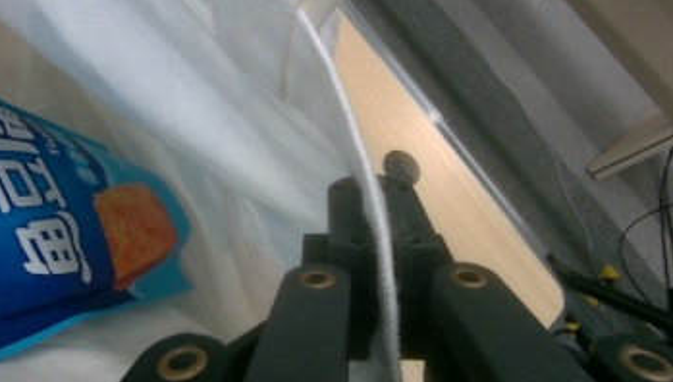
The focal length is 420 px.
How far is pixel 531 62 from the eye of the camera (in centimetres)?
199.2

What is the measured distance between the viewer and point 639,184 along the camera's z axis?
1.901 m

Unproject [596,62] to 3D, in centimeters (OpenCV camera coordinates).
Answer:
(135.2, -66.8, 218.0)

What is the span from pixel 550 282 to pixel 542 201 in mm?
1266

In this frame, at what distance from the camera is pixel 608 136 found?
1.972m

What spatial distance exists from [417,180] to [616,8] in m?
1.341

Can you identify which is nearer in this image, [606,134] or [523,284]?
[523,284]

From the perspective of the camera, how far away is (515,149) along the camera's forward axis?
5.683ft

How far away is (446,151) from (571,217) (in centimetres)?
140.8

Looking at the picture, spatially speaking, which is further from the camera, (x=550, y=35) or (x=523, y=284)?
(x=550, y=35)

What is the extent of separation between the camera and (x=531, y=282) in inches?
20.78

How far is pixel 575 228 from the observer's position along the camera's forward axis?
1691 millimetres

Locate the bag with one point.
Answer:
[265,116]

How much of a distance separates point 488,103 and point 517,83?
0.772ft

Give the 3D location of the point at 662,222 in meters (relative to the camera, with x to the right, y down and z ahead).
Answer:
(1.432, 0.140, 1.866)

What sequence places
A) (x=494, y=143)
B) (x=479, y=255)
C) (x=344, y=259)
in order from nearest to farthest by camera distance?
(x=344, y=259), (x=479, y=255), (x=494, y=143)

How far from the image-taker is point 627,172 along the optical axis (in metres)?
1.907

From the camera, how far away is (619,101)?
209.9 centimetres
